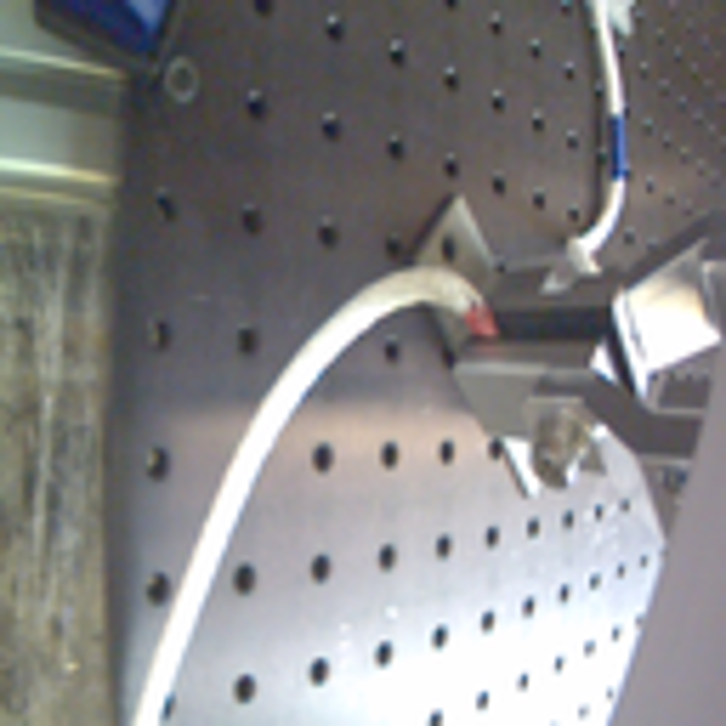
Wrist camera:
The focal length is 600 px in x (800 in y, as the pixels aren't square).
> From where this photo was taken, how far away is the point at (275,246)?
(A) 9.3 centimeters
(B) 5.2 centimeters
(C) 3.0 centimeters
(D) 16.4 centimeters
(D) 16.4 centimeters
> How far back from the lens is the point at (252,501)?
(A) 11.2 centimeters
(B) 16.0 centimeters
(B) 16.0 centimeters
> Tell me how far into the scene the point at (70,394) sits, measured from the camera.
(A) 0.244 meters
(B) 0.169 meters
(A) 0.244 meters
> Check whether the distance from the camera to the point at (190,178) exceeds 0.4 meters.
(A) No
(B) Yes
(A) No
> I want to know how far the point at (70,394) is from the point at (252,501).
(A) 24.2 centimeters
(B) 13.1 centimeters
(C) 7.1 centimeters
(B) 13.1 centimeters
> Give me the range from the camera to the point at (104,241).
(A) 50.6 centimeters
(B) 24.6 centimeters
(B) 24.6 centimeters
